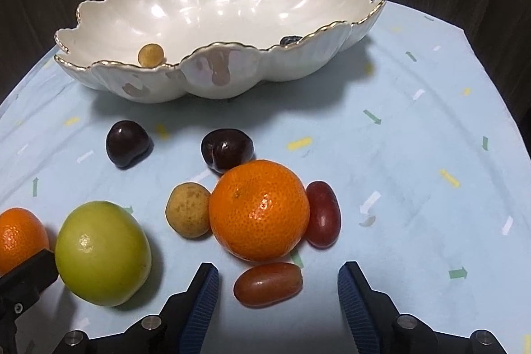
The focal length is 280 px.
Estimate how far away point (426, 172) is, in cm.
15.5
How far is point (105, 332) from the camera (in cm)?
10.9
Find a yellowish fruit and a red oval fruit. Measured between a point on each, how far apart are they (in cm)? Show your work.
Yellowish fruit: pixel (102, 246), depth ~ 9.4 cm
Red oval fruit: pixel (325, 217), depth ~ 12.7 cm
Gap across the image ~ 9.3 cm
Depth gap = 12.7 - 9.4 = 3.3 cm
Distance = sqrt(gap across the image**2 + depth gap**2) = sqrt(9.3**2 + 3.3**2) = 9.9 cm
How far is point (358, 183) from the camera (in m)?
0.152
